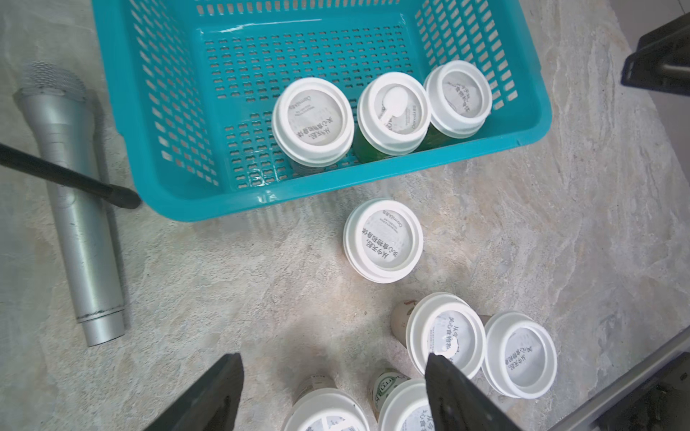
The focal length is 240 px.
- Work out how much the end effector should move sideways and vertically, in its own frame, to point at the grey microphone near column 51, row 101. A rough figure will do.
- left by 24 cm, then up by 8 cm
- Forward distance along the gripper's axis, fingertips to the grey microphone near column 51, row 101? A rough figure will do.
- 16 cm
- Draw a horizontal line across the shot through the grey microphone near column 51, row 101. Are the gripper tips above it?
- no
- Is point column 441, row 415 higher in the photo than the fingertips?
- no
